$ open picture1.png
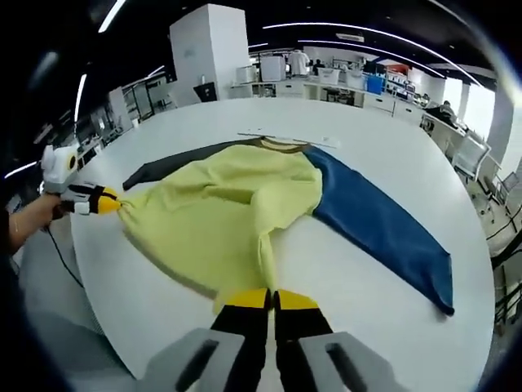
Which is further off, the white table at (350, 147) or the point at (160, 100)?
the point at (160, 100)
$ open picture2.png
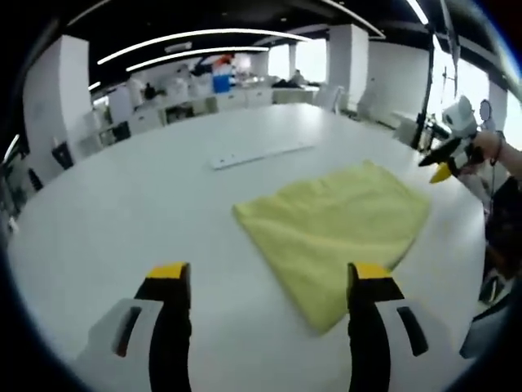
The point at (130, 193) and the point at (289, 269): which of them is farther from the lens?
the point at (130, 193)
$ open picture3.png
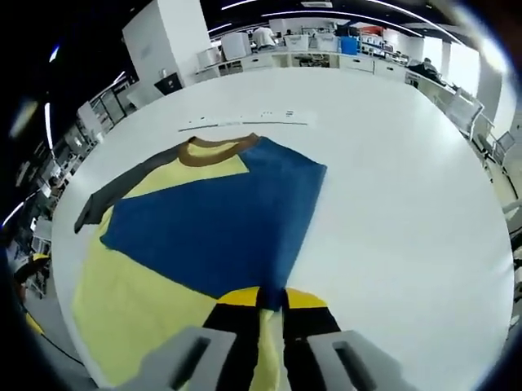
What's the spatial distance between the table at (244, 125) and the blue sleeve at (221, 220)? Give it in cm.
approximately 19.8 cm
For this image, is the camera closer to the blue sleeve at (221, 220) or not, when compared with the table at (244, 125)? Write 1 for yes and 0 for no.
1
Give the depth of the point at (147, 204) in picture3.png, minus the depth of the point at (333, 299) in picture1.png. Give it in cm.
3.8 cm
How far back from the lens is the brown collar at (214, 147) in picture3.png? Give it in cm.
approximately 24.0 cm
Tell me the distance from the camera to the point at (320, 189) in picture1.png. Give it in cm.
approximately 25.9 cm
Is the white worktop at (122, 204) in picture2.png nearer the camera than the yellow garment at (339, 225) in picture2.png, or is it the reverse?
the yellow garment
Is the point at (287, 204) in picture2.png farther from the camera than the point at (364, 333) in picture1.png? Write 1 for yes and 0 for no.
1
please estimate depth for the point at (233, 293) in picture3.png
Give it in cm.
approximately 9.2 cm
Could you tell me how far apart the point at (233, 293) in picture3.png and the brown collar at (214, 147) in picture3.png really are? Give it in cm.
approximately 21.4 cm
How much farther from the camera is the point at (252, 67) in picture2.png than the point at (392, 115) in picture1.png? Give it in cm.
332.1 cm
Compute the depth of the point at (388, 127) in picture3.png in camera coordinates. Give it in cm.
approximately 22.1 cm
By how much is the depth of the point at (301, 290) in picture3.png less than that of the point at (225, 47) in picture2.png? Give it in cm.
423.9 cm
